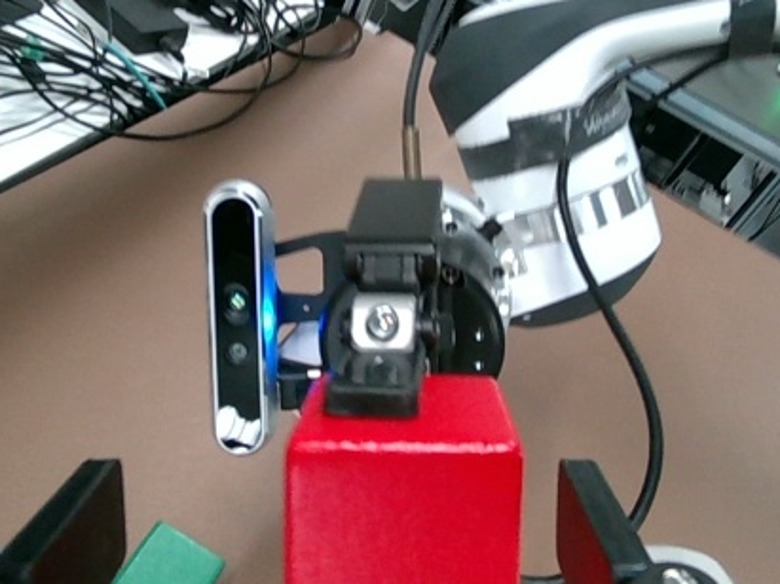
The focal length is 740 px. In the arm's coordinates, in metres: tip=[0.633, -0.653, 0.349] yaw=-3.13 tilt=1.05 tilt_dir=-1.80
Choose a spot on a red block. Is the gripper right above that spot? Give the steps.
Red block: at (403, 507)
Going straight down, the gripper lands at: (308, 530)
Error right in the picture ≈ 0.020 m
Error up in the picture ≈ 0.004 m
Picture right, in the arm's axes = (cos(yaw), sin(yaw)) = (cos(-3.13), sin(-3.13)) = (-1.000, -0.012)
Picture up, in the arm's axes = (-sin(yaw), cos(yaw)) = (0.012, -1.000)
Move = error right × picture right + error up × picture up = 0.020 × (-1.000, -0.012) + 0.004 × (0.012, -1.000) = (-0.020, -0.004) m
New position = tip + move = (0.633, -0.653) + (-0.020, -0.004) = (0.613, -0.657) m
Length of the move = √((-0.020)² + (-0.004)²) = 0.02040 m
Lined up (within 0.02 m)? 0.02040 ≥ 0.02, so no
